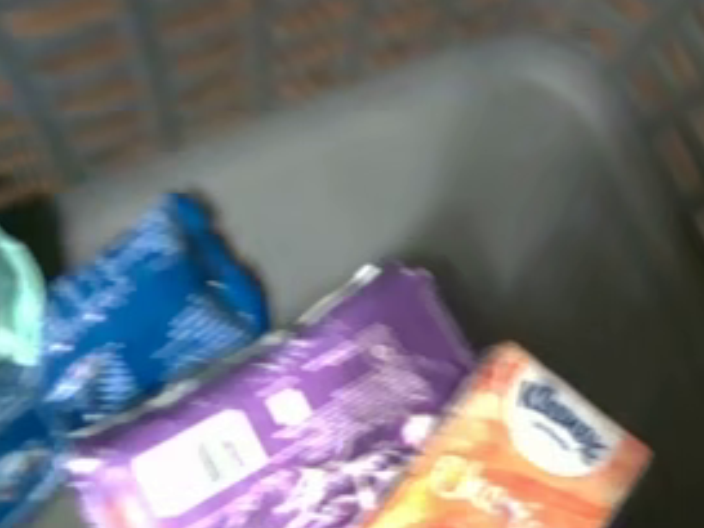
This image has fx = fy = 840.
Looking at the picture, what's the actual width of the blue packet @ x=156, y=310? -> about 49 millimeters
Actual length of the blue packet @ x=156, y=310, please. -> about 77 millimeters
